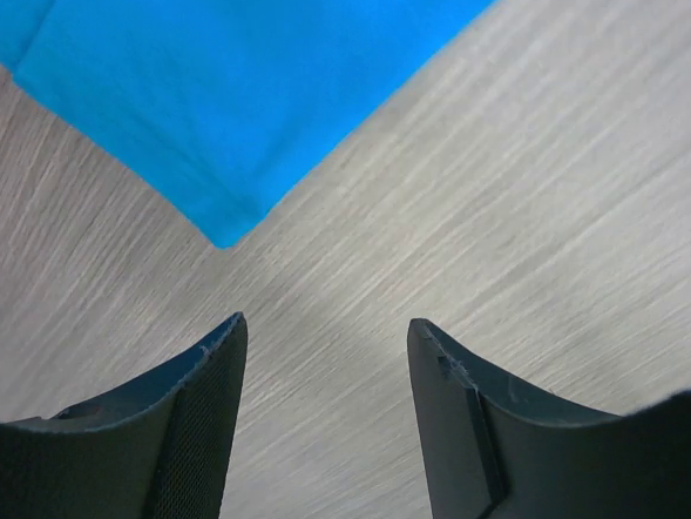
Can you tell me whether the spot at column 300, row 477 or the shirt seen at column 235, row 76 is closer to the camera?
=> The shirt seen at column 235, row 76 is nearer.
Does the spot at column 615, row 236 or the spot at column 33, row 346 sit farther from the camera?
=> I'd go with the spot at column 33, row 346.
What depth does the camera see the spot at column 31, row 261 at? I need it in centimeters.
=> Roughly 24.7 cm from the viewpoint.
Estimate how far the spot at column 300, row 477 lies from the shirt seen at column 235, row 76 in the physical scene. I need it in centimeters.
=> About 28.5 cm, straight-line.
